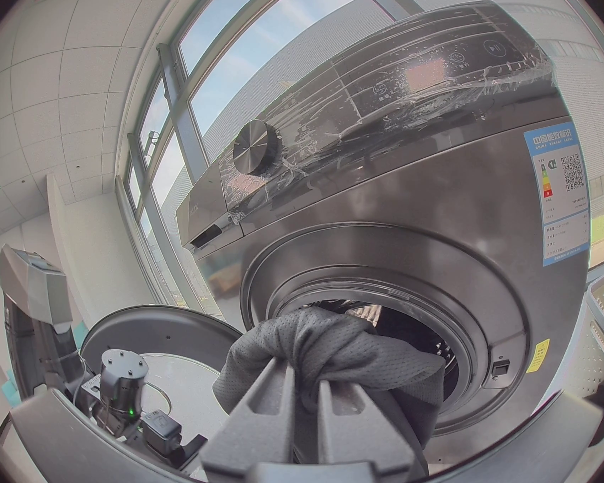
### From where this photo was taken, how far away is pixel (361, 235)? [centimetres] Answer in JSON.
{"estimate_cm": 16.9}

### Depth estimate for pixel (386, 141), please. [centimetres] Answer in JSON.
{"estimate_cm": 12.5}

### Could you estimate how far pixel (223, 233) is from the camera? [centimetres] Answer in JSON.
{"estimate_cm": 27.2}

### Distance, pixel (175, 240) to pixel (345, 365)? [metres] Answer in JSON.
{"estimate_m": 2.555}

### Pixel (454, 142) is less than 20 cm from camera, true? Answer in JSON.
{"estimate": true}

